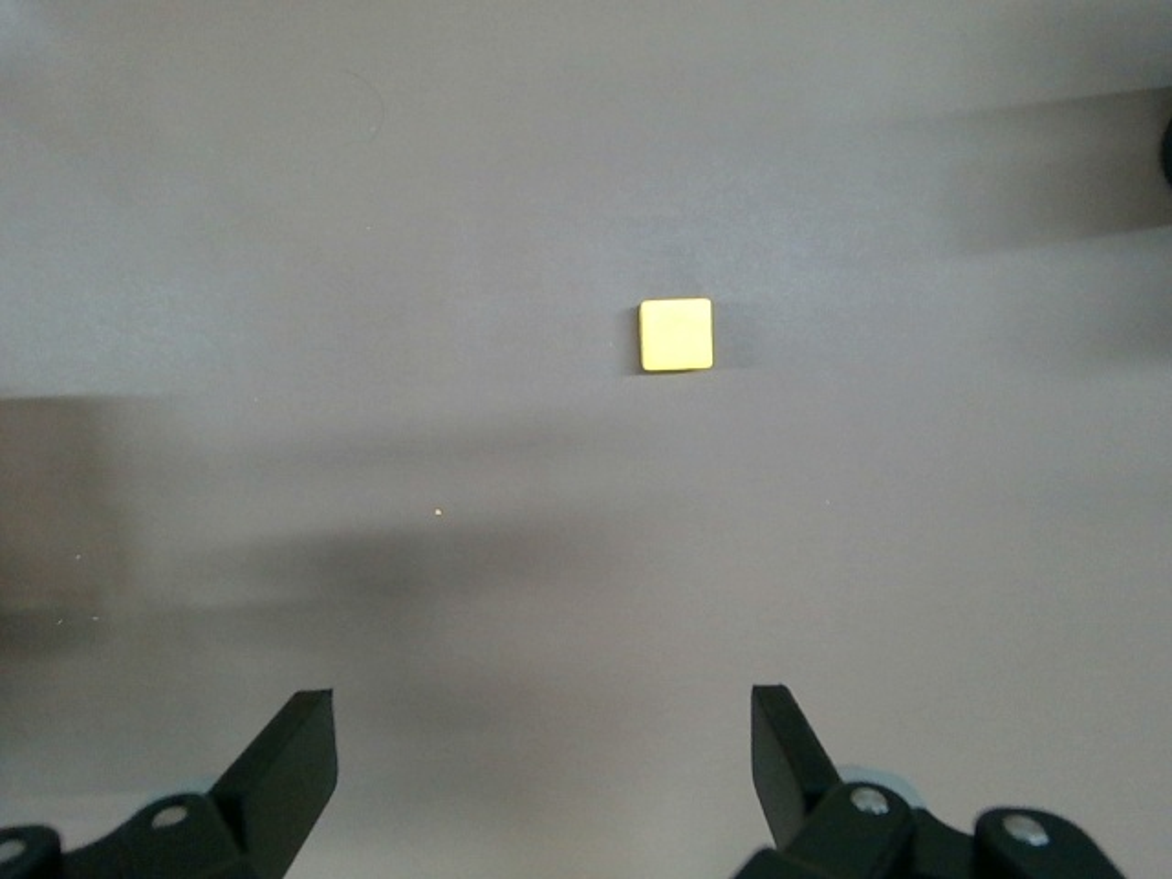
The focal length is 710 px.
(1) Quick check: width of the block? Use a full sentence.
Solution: A gripper closing on the block needs an opening of about 5 centimetres.
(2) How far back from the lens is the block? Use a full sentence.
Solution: Relative to the camera, the block sits at a depth of 50 centimetres.
